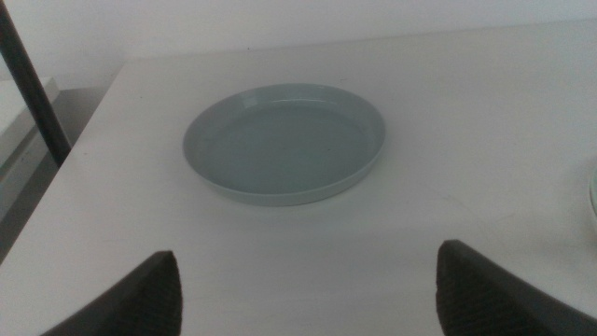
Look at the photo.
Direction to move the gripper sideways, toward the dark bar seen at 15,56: left.
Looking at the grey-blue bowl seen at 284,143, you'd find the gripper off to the right in this shot.
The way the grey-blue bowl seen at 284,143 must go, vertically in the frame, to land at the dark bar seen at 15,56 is up.
